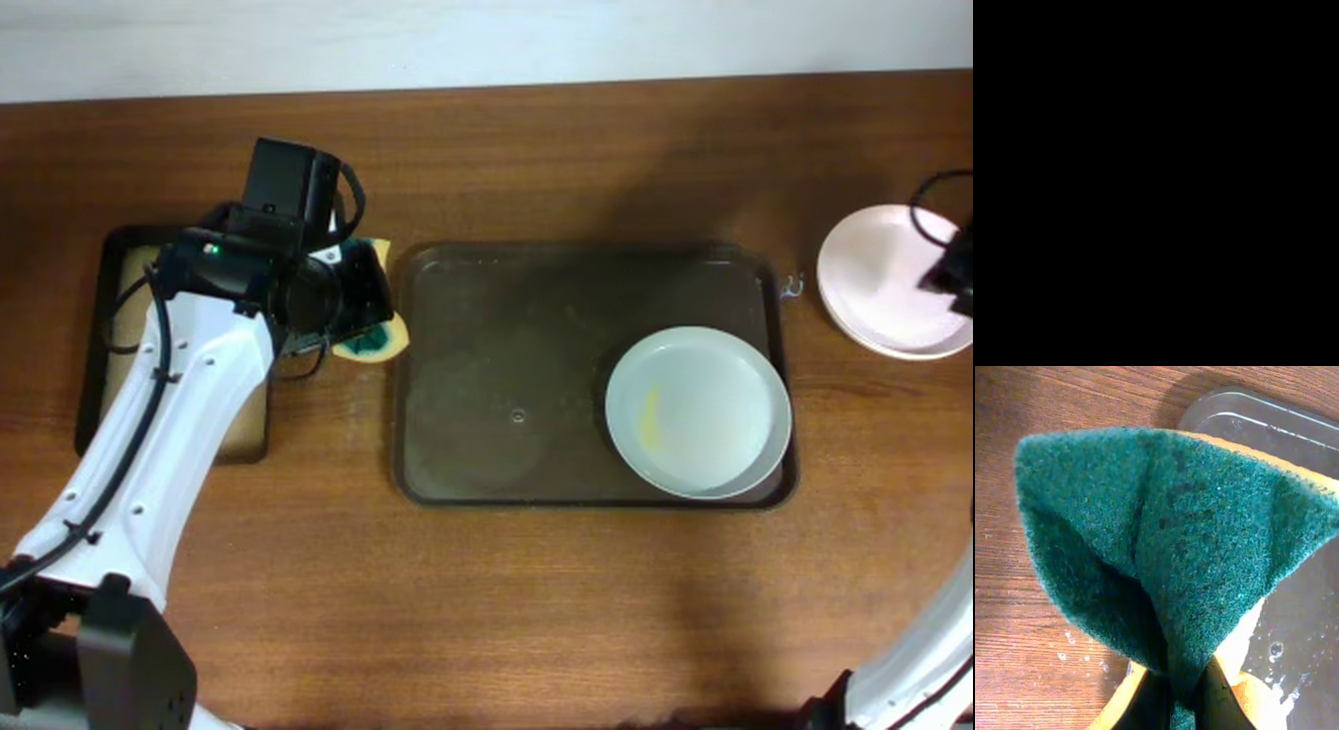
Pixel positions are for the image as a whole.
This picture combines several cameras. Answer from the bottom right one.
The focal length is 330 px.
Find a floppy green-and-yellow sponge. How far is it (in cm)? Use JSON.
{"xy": [1177, 538], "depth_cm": 7.7}
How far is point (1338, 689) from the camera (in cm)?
31.6
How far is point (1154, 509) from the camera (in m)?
0.079
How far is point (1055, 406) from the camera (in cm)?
22.5
